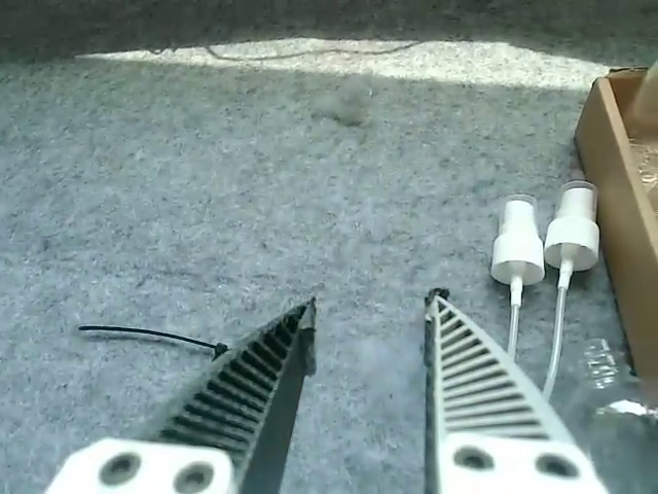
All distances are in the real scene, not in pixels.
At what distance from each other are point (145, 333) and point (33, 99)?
215mm

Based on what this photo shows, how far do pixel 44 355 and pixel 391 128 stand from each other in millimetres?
225

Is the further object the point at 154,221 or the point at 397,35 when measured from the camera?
the point at 397,35

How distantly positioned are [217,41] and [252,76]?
0.162ft

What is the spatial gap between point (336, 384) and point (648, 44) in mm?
286

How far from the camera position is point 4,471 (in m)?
0.21

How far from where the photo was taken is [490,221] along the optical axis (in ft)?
0.79

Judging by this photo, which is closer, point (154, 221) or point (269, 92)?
point (154, 221)

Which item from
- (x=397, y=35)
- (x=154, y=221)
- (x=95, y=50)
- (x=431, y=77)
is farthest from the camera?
(x=95, y=50)

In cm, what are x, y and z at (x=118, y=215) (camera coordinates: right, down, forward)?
(-12.2, -1.8, 27.1)

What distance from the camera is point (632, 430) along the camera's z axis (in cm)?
17.2

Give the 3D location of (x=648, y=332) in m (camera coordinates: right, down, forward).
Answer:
(0.129, 0.035, 0.187)

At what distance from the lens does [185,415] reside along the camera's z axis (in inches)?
3.56

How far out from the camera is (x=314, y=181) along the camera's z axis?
10.52 inches

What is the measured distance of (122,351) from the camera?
0.752 ft

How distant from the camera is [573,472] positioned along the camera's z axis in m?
0.07

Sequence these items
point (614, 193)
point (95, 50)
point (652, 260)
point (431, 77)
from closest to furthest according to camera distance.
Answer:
point (652, 260) → point (614, 193) → point (431, 77) → point (95, 50)

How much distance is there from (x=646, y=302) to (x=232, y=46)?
0.972 ft

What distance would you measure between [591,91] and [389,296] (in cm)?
14.7

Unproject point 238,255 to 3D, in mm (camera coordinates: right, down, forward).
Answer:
(-48, 5, 249)

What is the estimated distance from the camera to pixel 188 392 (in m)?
0.10

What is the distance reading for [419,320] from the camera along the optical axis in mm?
219

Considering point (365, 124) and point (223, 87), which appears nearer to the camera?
point (365, 124)
